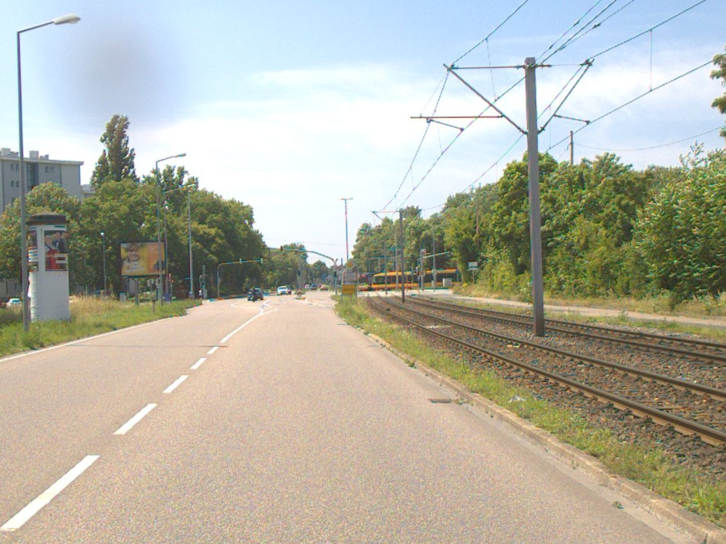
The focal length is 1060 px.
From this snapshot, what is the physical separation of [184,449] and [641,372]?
9.59 m

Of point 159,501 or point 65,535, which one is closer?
point 65,535

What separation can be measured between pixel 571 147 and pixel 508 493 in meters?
69.9

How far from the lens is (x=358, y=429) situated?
38.2 ft

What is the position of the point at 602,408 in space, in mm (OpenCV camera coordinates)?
(2924, 1595, 13085)

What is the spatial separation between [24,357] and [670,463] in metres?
16.9

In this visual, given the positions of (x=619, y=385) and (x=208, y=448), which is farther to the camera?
(x=619, y=385)

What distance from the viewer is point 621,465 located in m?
8.72

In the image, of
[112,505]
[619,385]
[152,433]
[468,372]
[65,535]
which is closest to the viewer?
[65,535]

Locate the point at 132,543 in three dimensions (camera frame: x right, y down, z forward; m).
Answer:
(-1.39, 1.56, 6.29)

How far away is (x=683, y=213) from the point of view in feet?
150

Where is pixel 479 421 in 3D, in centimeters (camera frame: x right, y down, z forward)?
(138, 170, 1267)

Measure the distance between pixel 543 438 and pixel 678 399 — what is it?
394 cm

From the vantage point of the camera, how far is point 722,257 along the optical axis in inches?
1722

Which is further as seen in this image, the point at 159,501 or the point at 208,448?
the point at 208,448

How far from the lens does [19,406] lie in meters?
13.4

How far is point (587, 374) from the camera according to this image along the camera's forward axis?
58.4 ft

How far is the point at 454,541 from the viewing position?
6.48 metres

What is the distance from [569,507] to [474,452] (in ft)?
8.44

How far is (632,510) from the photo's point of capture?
24.5 ft

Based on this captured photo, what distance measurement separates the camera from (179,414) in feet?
41.9

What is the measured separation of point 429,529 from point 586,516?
1.19 metres

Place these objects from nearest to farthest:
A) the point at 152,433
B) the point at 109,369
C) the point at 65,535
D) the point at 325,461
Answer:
the point at 65,535
the point at 325,461
the point at 152,433
the point at 109,369
